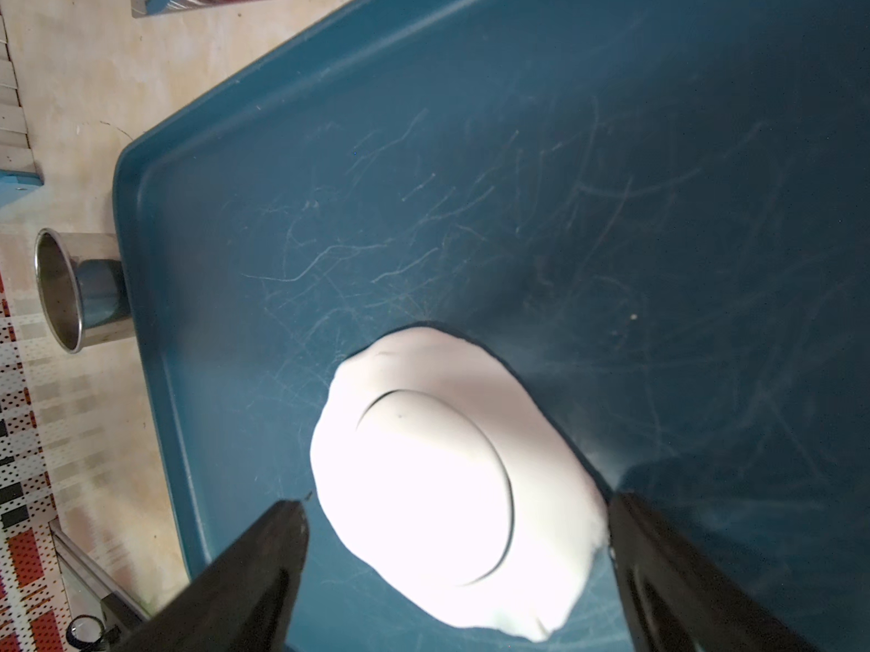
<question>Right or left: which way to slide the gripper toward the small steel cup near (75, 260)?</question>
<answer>left</answer>
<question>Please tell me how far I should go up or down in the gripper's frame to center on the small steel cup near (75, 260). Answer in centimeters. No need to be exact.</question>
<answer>You'd move 2 centimeters up.</answer>
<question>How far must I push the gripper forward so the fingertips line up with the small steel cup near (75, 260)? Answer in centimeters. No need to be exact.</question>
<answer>13 centimeters in the pointing direction.</answer>
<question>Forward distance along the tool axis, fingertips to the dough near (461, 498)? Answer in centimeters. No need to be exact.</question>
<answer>About 2 centimeters along the axis.</answer>
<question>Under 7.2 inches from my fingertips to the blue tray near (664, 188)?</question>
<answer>yes</answer>
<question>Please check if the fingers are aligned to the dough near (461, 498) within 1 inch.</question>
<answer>yes</answer>
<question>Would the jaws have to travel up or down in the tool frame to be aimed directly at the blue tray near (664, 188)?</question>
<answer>It's up.</answer>
